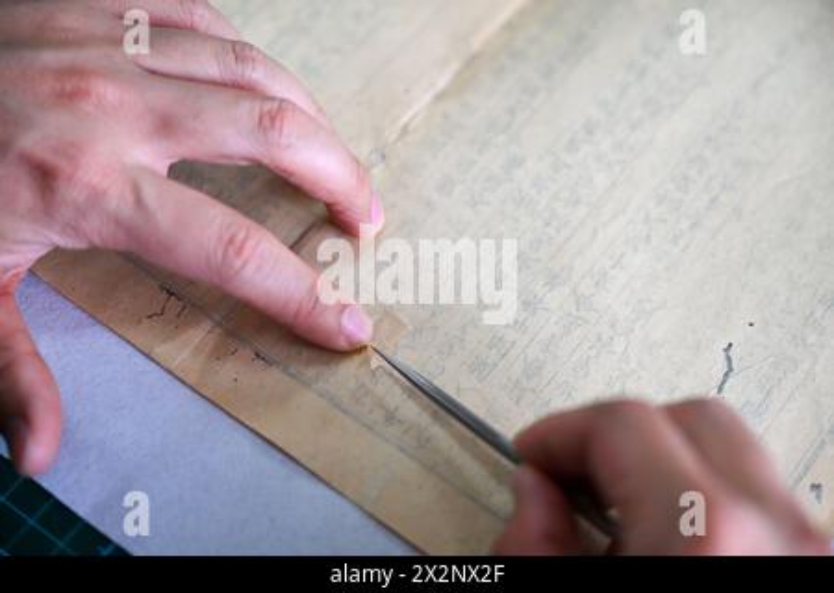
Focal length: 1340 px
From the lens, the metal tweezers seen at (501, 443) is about 35.0 cm away.
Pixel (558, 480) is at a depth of 33.3 cm.
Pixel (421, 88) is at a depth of 42.0 cm.
